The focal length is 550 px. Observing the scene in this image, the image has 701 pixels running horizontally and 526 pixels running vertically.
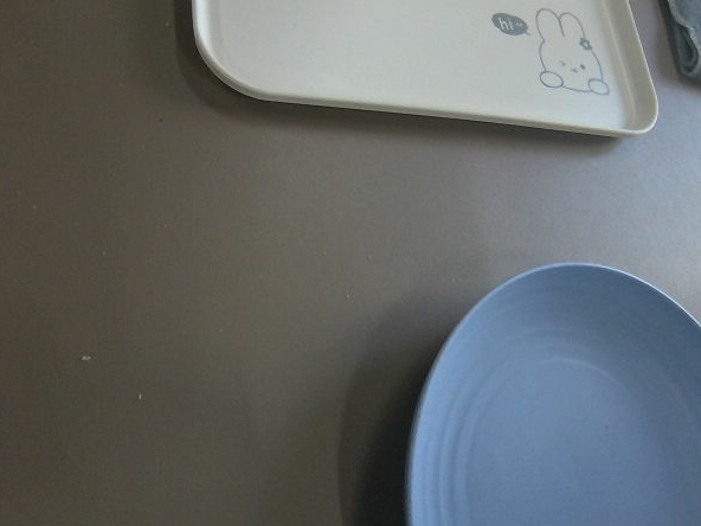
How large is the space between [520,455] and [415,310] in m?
0.086

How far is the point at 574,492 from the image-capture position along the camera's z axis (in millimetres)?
272

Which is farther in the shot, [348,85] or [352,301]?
[348,85]

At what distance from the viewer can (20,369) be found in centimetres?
20.0

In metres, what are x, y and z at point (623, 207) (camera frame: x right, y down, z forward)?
(0.172, -0.035, 0.349)

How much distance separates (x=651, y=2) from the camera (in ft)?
1.411

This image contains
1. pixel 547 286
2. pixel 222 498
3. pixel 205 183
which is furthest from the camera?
pixel 547 286

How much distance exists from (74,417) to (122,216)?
0.082 meters

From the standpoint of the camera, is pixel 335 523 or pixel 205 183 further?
pixel 205 183

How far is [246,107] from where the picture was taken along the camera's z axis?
26.7cm

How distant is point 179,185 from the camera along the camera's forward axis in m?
0.244

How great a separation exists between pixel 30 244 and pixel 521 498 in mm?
241

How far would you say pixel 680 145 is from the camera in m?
0.391

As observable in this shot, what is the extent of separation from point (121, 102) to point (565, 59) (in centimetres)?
28.1

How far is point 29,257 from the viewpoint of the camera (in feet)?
0.696

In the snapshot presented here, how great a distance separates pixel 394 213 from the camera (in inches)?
11.13

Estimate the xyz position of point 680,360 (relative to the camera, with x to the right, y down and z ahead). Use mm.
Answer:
(184, 55, 308)

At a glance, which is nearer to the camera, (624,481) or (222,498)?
(222,498)

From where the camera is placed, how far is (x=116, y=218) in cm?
22.9

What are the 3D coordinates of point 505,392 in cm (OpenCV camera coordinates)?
(7.6, 6.3, 27.0)

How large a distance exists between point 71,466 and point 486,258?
214mm

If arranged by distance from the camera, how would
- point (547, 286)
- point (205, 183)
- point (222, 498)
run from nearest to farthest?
point (222, 498) < point (205, 183) < point (547, 286)

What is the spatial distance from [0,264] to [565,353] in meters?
0.264
